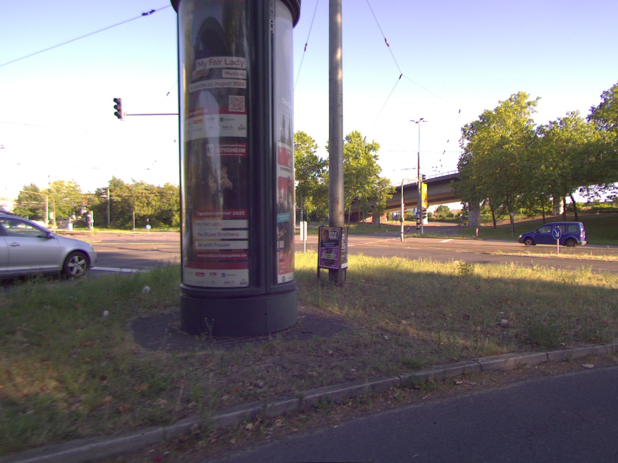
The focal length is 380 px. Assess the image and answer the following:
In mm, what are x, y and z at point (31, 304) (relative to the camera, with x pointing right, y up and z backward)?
(-3918, -996, -5585)

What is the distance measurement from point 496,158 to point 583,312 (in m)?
45.0

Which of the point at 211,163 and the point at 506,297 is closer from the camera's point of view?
the point at 211,163

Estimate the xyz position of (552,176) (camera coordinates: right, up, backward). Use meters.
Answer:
(26.34, 5.74, -39.85)

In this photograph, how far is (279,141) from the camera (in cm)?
477

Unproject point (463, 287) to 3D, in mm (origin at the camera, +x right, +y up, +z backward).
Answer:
(3159, -1108, -7632)

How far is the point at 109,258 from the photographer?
1350 cm

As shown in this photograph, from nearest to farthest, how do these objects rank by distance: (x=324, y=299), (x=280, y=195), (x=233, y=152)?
(x=233, y=152)
(x=280, y=195)
(x=324, y=299)

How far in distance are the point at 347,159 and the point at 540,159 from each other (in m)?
29.6

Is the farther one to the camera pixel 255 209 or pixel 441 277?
pixel 441 277

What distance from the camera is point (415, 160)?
48.6m

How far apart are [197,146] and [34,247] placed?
6.04 meters

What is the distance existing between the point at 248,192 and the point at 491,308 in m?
4.31

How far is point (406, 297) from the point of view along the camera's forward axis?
6.73m

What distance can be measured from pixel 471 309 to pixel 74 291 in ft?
20.9

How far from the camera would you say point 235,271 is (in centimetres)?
451

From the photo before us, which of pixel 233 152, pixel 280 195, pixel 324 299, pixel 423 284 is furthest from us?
pixel 423 284

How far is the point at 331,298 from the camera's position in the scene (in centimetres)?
644

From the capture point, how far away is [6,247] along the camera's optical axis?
25.7 feet

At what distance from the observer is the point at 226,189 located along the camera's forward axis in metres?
4.47

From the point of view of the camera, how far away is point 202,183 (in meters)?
4.56

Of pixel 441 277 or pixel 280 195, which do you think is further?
pixel 441 277

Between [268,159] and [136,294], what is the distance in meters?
3.56
